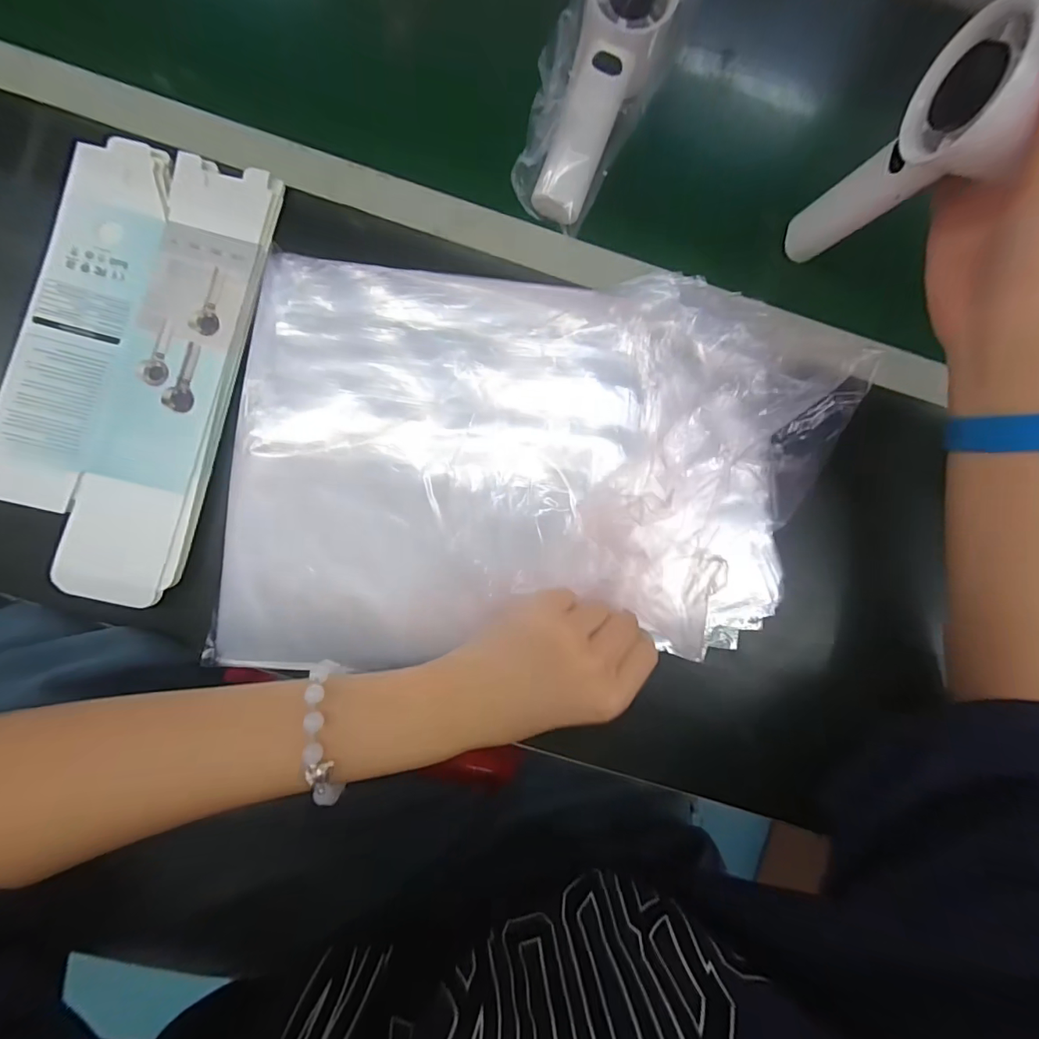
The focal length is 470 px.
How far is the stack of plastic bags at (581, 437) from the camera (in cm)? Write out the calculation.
Edge pixels: (246, 361), (865, 395)
True size ≈ 38.5 cm
Apparent size = √((865 - 246)² + (395 - 361)²) = 620 px
Distance = focal length × true size / apparent size = 470 × 38.5 / 620 = 29.2 cm
